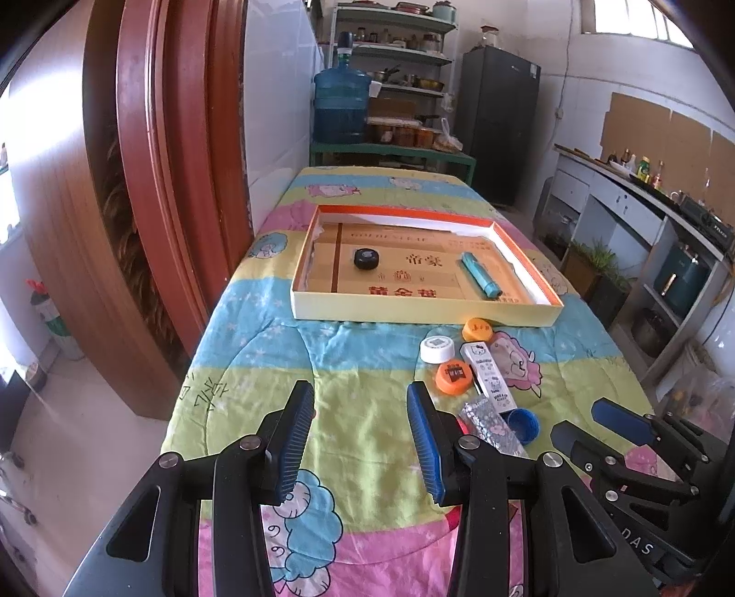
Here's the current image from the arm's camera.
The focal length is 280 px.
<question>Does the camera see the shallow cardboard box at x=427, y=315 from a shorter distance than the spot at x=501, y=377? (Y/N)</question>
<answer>N</answer>
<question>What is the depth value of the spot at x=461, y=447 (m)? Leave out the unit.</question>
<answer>0.075</answer>
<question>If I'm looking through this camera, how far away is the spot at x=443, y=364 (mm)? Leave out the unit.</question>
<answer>228</answer>
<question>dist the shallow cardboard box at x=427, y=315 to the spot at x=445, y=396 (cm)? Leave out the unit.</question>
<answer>8.6</answer>
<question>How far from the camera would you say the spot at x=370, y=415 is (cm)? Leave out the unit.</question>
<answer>20.2</answer>
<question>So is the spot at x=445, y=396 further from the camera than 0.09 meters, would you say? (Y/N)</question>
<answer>Y</answer>
